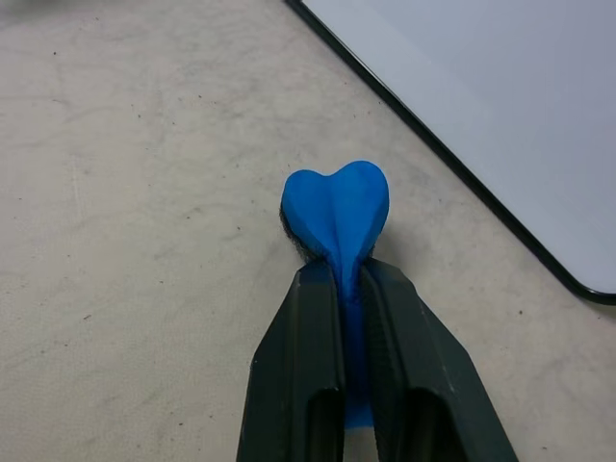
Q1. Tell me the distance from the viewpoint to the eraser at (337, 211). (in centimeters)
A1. 10.2 centimeters

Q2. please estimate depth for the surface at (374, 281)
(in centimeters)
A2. 7.8 centimeters

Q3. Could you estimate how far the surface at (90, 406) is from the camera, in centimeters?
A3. 9.3 centimeters

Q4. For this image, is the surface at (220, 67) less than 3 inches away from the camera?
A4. nope

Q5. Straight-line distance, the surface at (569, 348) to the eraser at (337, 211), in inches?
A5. 3.1 inches

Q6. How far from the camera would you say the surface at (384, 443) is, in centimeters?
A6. 6.9 centimeters

